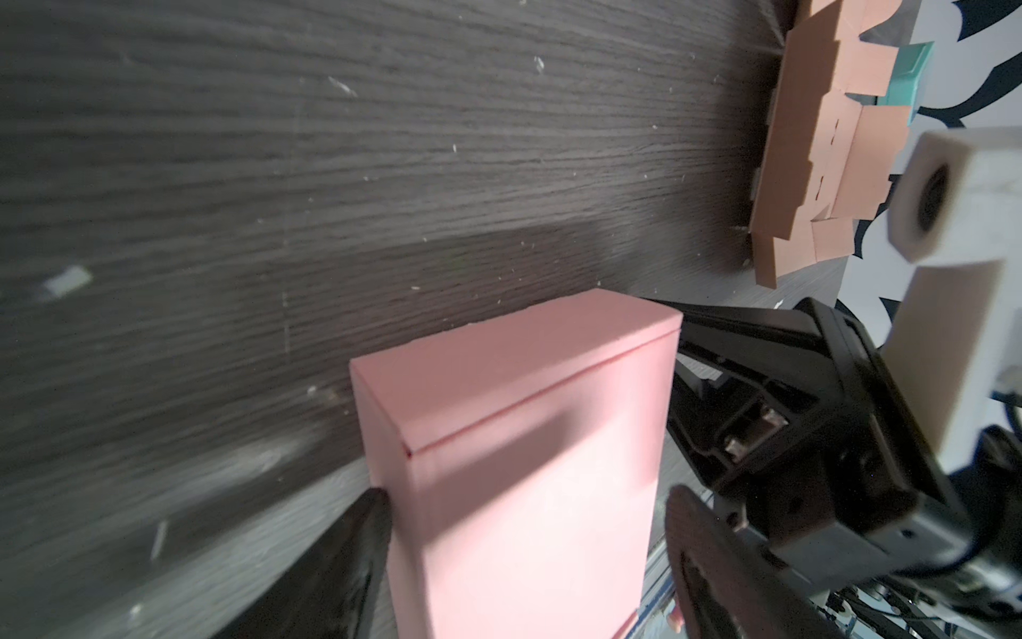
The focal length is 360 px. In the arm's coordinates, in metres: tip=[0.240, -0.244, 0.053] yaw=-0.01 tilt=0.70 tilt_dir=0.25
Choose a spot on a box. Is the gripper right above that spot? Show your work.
Box: pixel (526, 442)
Spot straight below the gripper: (516, 506)
Error right in the picture ≈ 0.003 m
Error up in the picture ≈ 0.018 m
Picture right, in the arm's axes = (cos(yaw), sin(yaw)) = (cos(-0.01), sin(-0.01)) = (1.000, -0.010)
Picture up, in the arm's axes = (-sin(yaw), cos(yaw)) = (0.010, 1.000)
Move = error right × picture right + error up × picture up = 0.003 × (1.000, -0.010) + 0.018 × (0.010, 1.000) = (0.003, 0.018) m
Goal = tip + move = (0.240, -0.244) + (0.003, 0.018) = (0.243, -0.226) m
Length of the move = √(0.003² + 0.018²) = 0.018 m
Lined up (within 0.02 m)? 0.018 < 0.02, so yes
